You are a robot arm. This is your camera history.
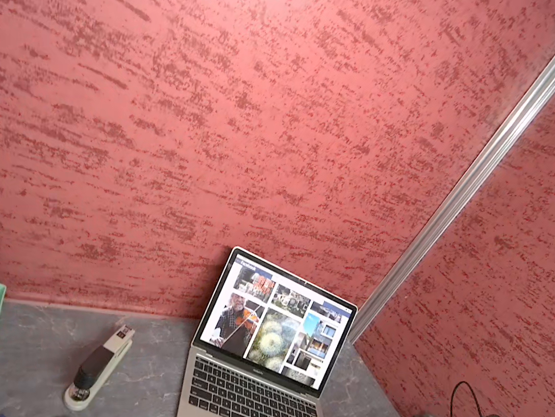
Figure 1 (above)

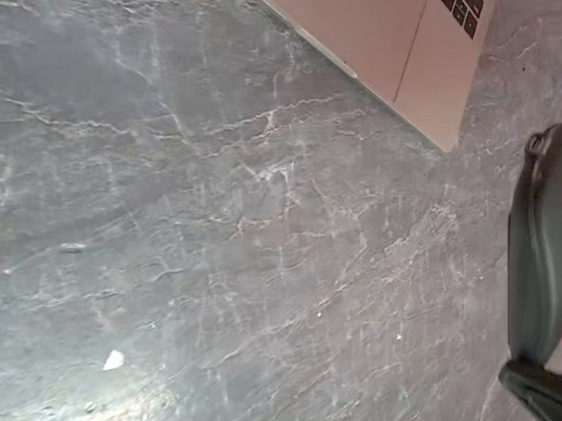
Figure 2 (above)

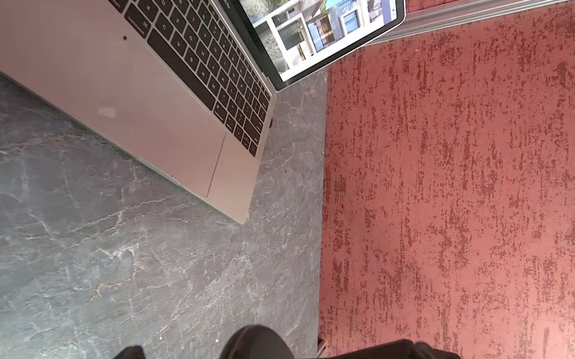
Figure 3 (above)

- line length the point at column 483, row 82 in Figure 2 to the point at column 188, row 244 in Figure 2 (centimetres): 30
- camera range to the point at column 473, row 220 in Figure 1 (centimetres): 91
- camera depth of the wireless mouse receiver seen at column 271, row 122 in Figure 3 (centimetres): 46
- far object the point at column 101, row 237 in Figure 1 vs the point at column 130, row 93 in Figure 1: point at column 101, row 237 in Figure 1
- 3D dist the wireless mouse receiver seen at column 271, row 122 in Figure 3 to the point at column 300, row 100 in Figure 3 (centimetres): 14
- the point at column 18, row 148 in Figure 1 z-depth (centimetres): 45
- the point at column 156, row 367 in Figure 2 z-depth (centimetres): 30
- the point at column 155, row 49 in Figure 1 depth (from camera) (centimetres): 47
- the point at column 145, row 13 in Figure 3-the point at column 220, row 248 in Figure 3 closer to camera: point at column 145, row 13 in Figure 3
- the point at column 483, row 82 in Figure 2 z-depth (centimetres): 45
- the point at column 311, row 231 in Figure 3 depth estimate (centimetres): 64
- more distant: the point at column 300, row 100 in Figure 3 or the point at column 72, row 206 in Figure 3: point at column 300, row 100 in Figure 3
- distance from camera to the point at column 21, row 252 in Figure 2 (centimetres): 25
